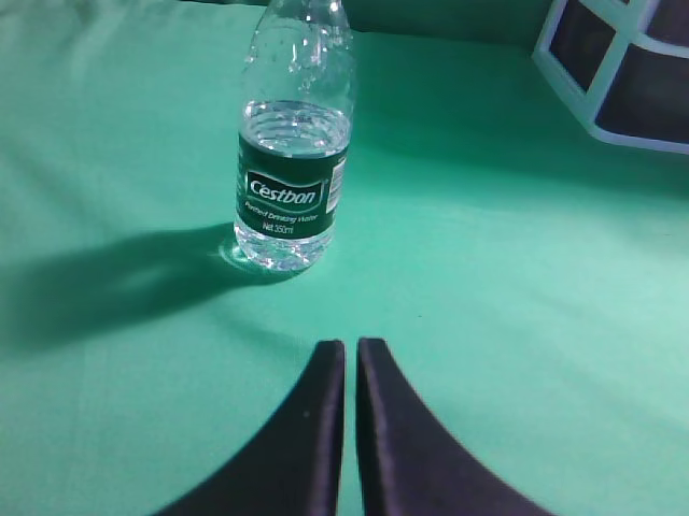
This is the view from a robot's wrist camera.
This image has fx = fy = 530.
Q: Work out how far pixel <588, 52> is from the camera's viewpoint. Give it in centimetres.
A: 57.6 centimetres
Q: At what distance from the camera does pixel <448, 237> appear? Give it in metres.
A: 0.369 metres
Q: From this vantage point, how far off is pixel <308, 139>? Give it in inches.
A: 10.5 inches
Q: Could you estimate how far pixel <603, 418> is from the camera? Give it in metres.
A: 0.271 metres
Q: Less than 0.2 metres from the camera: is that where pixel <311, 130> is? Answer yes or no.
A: no
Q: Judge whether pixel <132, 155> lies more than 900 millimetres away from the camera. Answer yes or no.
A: no
